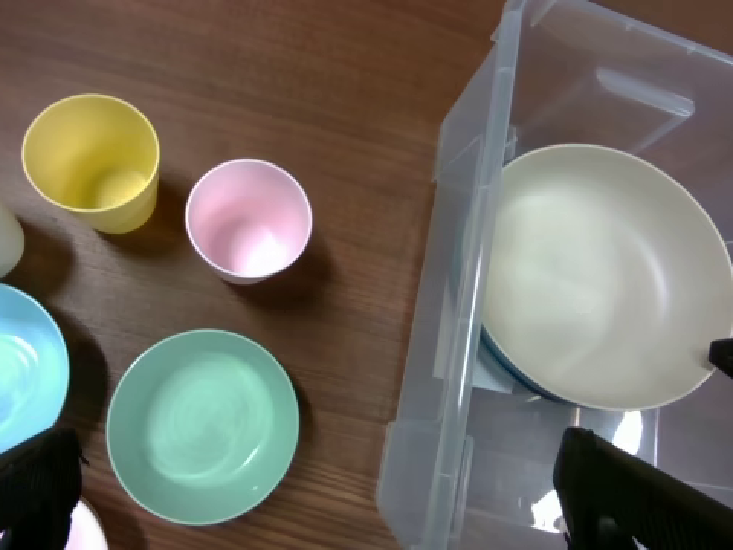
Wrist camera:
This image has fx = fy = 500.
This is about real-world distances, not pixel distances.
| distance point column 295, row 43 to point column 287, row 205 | 18 centimeters |
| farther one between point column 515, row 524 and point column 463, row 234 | Point column 515, row 524 |
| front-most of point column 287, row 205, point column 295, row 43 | Point column 287, row 205 |
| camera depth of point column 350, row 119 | 43 centimeters |
